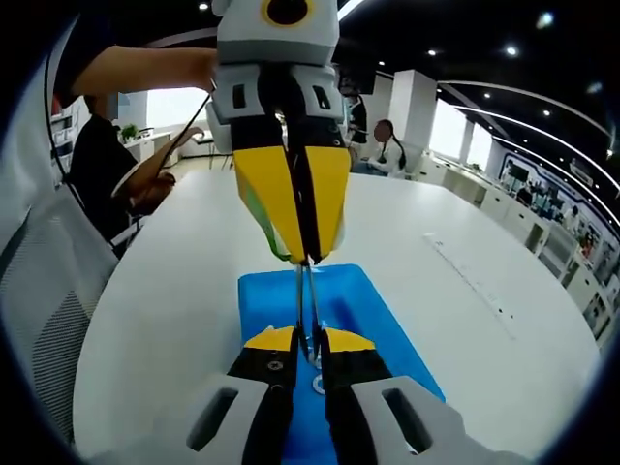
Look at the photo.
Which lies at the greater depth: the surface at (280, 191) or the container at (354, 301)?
The container at (354, 301) is further away.
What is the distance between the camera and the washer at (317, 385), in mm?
The depth is 140 millimetres.
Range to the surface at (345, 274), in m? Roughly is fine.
Close to 0.21 metres.
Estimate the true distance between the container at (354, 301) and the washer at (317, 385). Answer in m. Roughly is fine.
About 0.09 metres.
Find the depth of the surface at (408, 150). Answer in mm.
2011 millimetres from the camera.
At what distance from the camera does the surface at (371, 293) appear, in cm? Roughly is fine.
Looks like 18 centimetres.
